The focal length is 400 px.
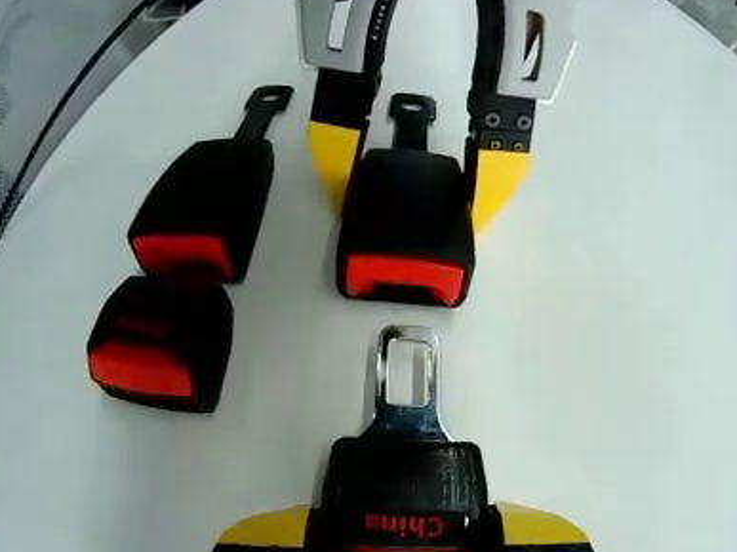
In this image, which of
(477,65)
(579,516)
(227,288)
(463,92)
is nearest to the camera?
(579,516)

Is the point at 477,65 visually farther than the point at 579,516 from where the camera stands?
Yes

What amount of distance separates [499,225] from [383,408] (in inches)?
4.38

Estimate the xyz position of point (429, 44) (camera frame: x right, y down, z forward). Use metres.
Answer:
(0.049, -0.204, 0.309)

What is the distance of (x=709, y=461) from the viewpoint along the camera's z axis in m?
0.126

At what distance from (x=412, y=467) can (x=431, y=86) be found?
24.8 cm

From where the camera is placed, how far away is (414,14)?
14.10 inches

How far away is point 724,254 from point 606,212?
111 mm

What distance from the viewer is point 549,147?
237mm

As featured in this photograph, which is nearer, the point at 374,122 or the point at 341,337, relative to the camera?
the point at 341,337

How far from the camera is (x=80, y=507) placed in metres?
0.111

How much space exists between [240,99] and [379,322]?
19.3 centimetres

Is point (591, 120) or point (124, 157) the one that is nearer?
point (124, 157)

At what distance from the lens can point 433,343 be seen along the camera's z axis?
15.3cm

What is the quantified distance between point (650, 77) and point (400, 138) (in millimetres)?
369

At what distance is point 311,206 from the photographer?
197mm

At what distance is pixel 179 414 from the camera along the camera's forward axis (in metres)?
0.137

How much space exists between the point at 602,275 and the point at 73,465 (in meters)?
0.262

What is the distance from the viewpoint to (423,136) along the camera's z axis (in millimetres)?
215

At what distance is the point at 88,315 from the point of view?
0.160m

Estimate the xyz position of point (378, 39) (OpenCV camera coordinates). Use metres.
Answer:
(0.002, -0.091, 0.135)

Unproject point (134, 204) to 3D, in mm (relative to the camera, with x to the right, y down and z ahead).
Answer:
(-131, -45, 199)

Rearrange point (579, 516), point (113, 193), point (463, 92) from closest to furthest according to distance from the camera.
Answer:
1. point (579, 516)
2. point (113, 193)
3. point (463, 92)
